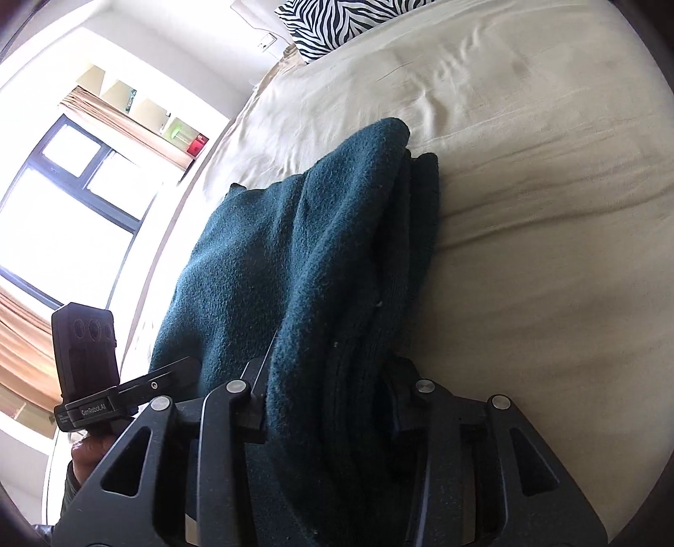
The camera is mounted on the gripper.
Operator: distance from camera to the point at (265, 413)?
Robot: 0.07 metres
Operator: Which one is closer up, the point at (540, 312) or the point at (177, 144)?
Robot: the point at (540, 312)
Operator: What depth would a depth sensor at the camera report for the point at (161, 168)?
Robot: 2.15 metres
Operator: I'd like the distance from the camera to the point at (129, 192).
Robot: 2.09 metres
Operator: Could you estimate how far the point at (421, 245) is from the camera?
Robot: 0.12 metres
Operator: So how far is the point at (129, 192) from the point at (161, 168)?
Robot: 0.45 metres
